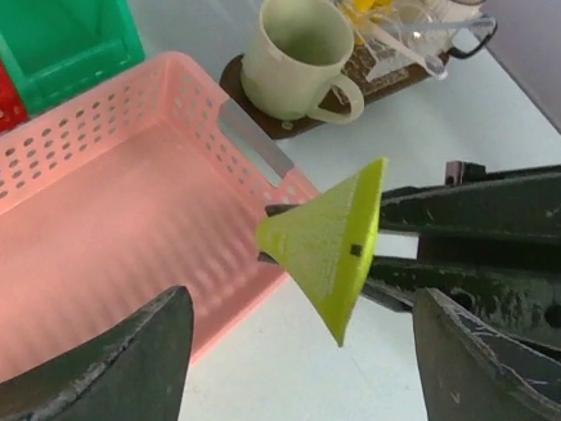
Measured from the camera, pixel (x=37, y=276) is forty-five centimetres away.
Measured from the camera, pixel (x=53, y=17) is fifty-six centimetres away.
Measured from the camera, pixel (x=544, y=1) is seventy-two centimetres away.
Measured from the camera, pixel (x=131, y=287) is forty-six centimetres away.
